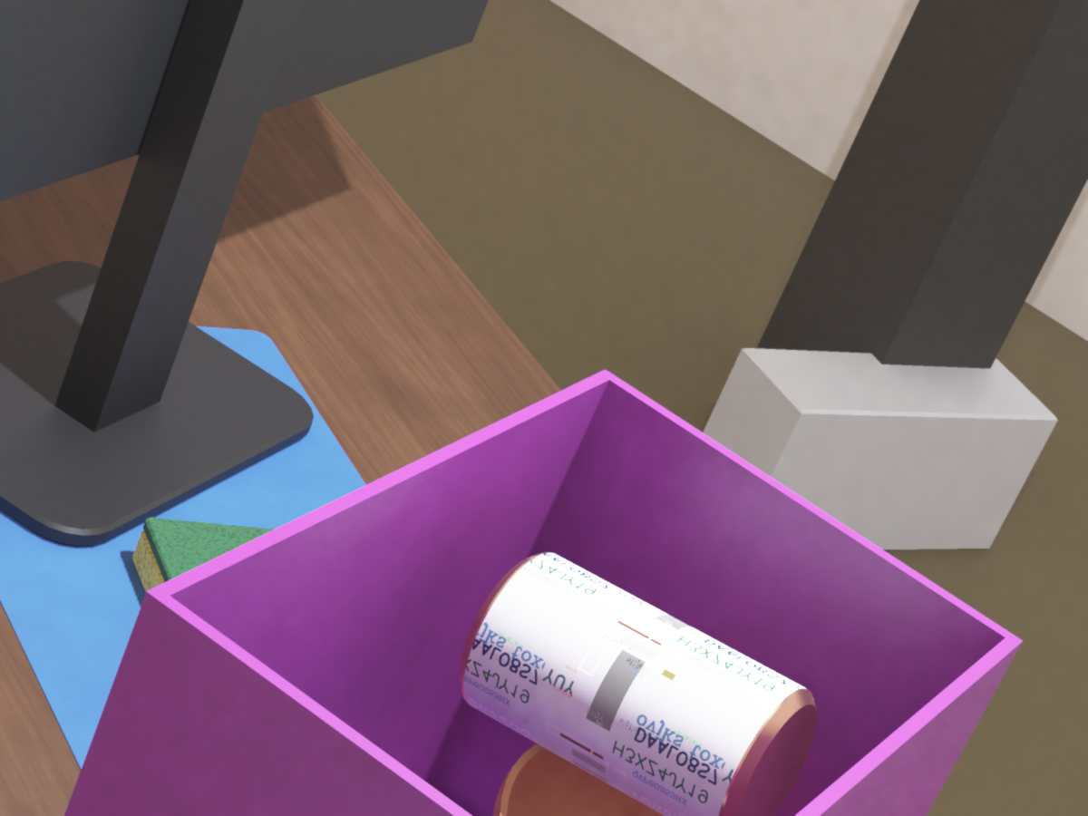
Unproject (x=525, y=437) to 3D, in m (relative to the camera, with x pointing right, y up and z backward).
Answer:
(-0.007, -0.011, -1.107)

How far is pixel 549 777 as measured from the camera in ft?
3.638

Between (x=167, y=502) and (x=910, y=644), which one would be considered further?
(x=167, y=502)

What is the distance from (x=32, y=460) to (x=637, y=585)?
0.331m

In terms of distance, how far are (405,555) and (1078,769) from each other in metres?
2.363

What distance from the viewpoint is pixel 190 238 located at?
4.459 ft

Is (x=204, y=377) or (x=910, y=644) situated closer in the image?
(x=910, y=644)

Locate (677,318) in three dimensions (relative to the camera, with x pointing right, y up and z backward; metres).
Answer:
(0.184, 0.123, -3.939)

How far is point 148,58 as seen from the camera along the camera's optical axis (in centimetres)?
128.6

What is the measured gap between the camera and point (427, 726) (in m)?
1.203

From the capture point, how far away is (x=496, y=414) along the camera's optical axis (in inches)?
61.75

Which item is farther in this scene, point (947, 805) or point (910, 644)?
point (947, 805)

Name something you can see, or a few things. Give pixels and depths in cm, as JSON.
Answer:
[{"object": "can", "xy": [635, 694], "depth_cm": 103.9}]

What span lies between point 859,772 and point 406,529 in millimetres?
195

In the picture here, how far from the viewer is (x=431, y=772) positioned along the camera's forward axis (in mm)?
1241

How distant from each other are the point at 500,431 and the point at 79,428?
363 millimetres

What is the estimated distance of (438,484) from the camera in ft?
3.469

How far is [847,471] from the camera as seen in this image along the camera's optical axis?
3.451m
